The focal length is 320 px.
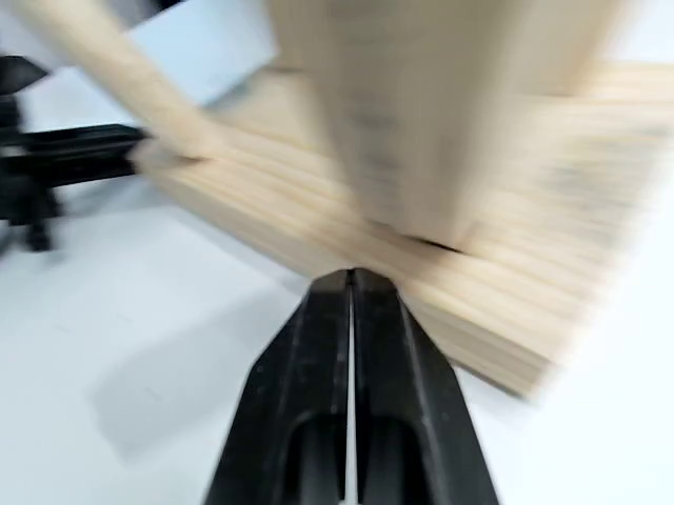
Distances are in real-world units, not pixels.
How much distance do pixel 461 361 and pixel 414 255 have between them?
3.9cm

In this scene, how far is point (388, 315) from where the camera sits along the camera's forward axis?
0.069 meters

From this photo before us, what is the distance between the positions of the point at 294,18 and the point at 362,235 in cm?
6.6

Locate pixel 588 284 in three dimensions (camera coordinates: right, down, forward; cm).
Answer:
(6.7, 0.4, 8.7)

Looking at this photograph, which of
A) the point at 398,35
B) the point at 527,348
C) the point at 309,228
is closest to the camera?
the point at 398,35

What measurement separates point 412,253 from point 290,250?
0.057 m

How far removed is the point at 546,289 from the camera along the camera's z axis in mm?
88

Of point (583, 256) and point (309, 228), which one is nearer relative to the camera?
point (583, 256)

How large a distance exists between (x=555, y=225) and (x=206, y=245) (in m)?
0.157

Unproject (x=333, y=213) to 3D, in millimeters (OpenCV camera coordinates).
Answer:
(-3, -22, 125)

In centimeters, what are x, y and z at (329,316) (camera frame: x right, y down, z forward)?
(-0.3, 1.0, 6.9)

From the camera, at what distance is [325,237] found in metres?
0.118

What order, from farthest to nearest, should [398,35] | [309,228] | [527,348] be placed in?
[309,228], [527,348], [398,35]

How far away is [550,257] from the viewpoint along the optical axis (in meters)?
0.093

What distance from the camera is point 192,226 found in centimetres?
18.7

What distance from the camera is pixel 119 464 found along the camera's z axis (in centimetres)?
11.6

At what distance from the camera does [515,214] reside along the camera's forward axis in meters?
0.103

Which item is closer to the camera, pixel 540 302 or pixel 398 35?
pixel 398 35

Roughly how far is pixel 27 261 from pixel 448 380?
0.909 feet

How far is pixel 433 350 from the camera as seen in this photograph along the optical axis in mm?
65

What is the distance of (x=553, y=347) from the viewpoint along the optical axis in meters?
0.080

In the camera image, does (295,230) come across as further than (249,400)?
Yes

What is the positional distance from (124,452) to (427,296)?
0.124 meters
